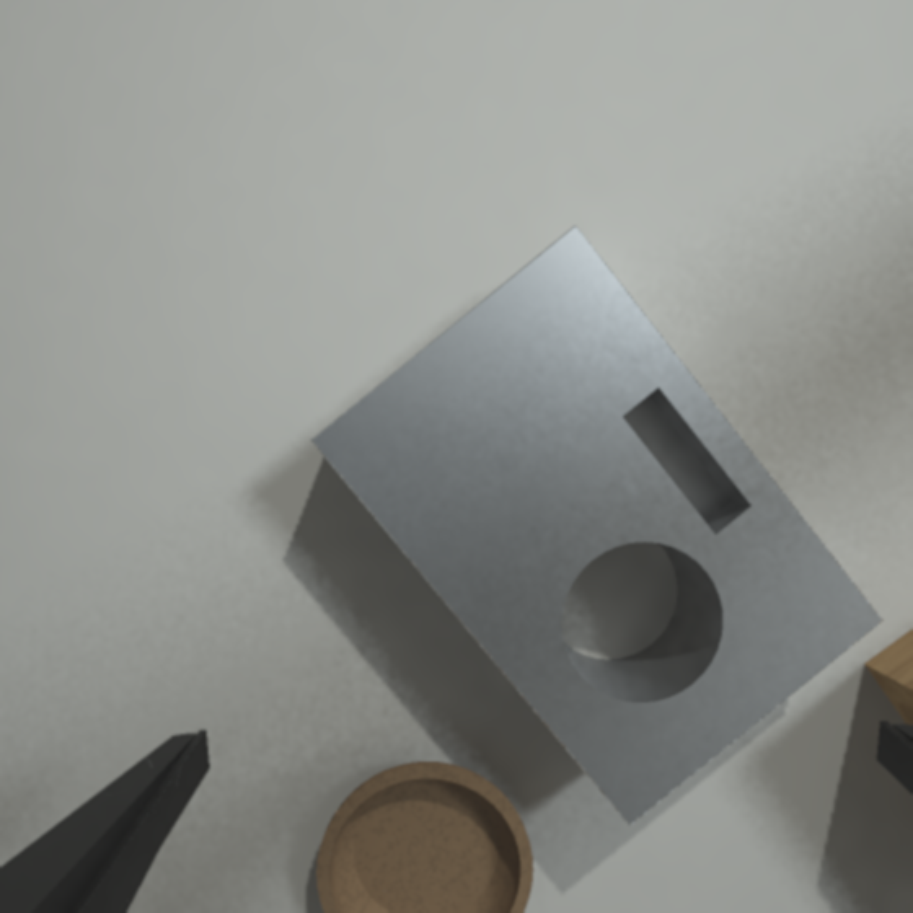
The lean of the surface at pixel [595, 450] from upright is 90°.
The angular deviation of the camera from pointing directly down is 3°.
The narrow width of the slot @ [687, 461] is 0.5 inches.
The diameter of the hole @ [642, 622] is 1.6 inches.
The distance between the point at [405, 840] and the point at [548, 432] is 5.2 inches.
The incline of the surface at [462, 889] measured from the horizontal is 0°.
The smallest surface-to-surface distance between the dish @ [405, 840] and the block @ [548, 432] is 1.0 inches.
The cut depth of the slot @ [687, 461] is 0.4 inches.
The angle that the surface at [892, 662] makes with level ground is 90°.
